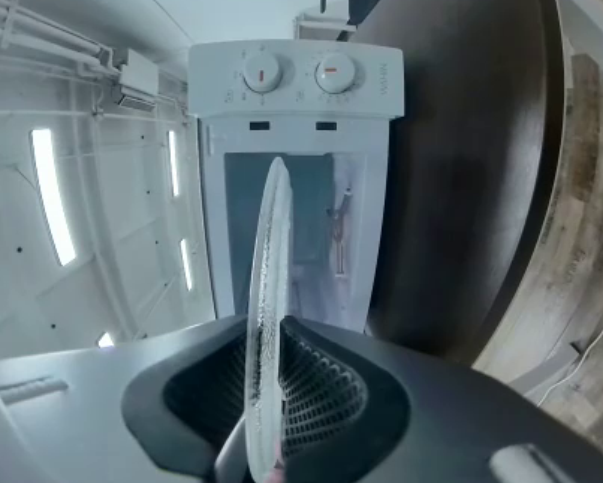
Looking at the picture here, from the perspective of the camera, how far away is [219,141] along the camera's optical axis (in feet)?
0.800

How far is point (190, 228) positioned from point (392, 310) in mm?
5921

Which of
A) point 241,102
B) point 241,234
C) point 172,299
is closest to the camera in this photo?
point 241,102

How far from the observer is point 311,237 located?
1.874 ft

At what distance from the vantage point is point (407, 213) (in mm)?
277

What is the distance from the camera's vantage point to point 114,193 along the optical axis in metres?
2.884

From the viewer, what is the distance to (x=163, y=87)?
3.388 metres

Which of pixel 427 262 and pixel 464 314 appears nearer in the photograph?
pixel 464 314

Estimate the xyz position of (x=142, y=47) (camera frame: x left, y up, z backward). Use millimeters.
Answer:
(2333, 2864, -2131)

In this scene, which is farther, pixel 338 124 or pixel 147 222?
pixel 147 222

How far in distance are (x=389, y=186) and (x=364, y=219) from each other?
68mm

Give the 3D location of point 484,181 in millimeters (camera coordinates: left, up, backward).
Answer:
(-149, 43, -155)

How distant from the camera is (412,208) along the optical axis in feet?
0.874

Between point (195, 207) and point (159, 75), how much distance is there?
10.615 feet

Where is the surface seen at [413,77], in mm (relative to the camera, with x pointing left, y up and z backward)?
(-141, 191, -217)

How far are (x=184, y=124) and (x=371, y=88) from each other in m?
5.706

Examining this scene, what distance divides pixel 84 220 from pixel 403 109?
146.31 inches

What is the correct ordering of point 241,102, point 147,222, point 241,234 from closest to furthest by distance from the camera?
point 241,102 < point 241,234 < point 147,222

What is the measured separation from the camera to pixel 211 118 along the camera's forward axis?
0.228 m

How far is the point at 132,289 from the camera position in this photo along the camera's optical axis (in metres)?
3.556

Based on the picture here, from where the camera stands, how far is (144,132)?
3.409m

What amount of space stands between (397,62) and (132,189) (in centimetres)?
454.0

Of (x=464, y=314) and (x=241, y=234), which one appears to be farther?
(x=241, y=234)
